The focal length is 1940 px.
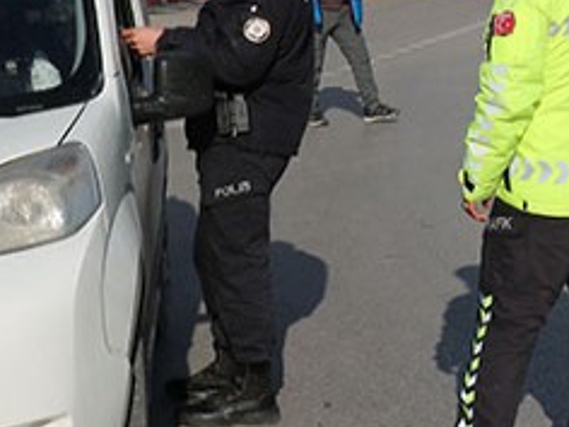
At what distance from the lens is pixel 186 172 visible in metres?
13.3

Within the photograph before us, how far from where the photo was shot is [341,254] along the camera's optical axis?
985 cm

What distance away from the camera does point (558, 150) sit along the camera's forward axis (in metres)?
5.16

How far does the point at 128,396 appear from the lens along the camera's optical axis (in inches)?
192

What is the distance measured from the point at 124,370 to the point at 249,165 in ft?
4.94

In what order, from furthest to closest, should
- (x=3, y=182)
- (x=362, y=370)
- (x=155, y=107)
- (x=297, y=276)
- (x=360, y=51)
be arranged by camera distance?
(x=360, y=51) → (x=297, y=276) → (x=362, y=370) → (x=155, y=107) → (x=3, y=182)

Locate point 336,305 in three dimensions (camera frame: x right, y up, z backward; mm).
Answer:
(226, -402, -8530)

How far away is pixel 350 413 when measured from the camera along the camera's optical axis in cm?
654

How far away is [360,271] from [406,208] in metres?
2.15

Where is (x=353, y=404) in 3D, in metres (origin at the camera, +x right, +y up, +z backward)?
(0.23, -0.65, -6.67)

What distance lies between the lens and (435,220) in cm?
1103

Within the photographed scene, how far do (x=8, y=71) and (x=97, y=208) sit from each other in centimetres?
89

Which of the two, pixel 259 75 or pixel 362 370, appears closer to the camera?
pixel 259 75

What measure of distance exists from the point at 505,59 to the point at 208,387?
6.20 ft

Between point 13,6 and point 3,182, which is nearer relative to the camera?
point 3,182

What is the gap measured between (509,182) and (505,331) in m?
0.42

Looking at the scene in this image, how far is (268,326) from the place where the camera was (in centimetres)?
632

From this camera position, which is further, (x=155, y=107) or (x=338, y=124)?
(x=338, y=124)

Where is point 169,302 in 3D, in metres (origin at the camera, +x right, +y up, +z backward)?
(-0.49, -0.38, -8.34)

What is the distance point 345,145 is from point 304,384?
7941mm

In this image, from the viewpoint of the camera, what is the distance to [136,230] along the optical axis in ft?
16.8

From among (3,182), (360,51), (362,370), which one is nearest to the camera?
(3,182)

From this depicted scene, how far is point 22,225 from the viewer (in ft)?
15.3
